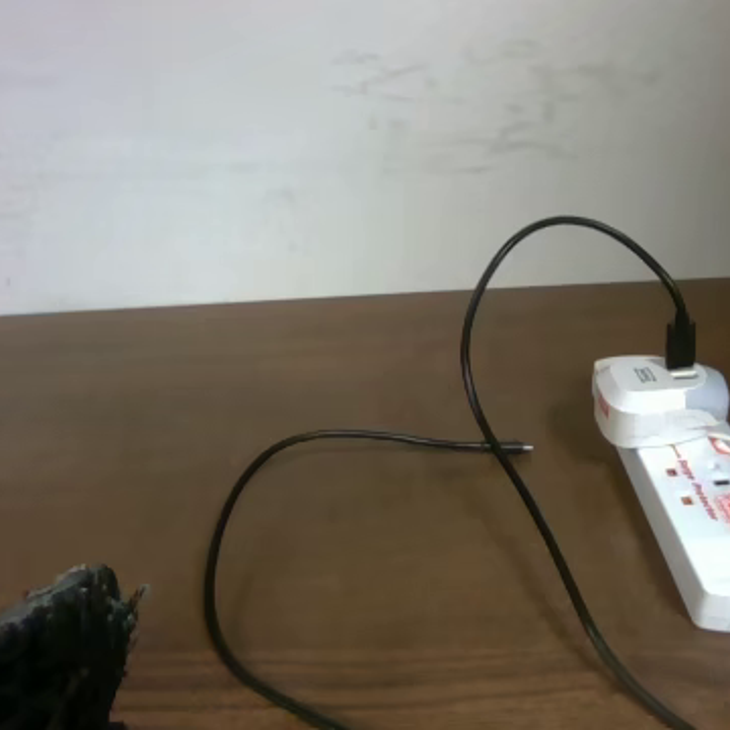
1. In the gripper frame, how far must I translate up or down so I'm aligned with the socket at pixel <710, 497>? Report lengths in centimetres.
Go 12.5 cm down.
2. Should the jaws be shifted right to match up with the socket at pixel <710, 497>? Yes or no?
Yes.
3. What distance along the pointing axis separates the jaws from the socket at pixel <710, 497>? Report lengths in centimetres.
I'd say 19.7 cm.
